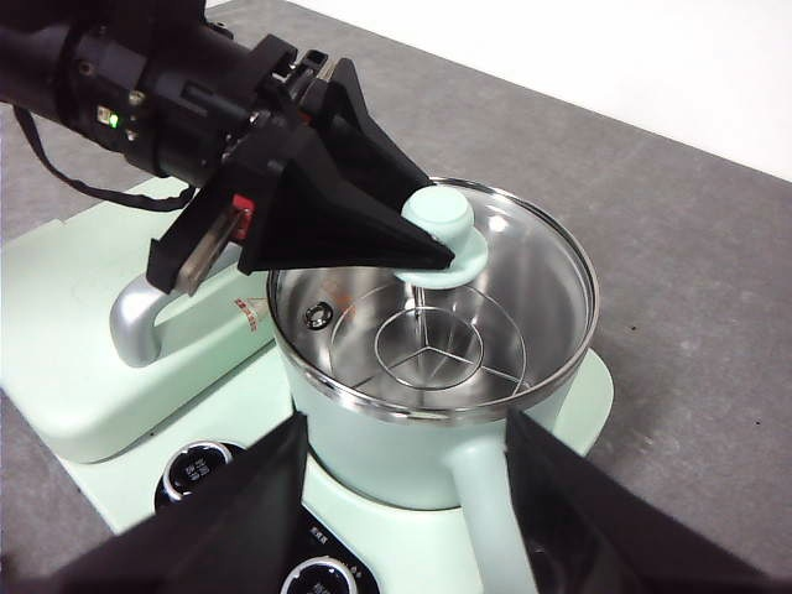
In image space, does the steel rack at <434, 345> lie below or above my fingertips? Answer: Above
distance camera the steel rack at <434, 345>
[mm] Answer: 295
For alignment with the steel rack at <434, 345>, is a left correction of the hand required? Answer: No
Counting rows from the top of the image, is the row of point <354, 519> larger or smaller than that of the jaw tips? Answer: Larger
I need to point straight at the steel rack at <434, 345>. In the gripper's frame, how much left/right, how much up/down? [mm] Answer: 15 to the right and 59 down
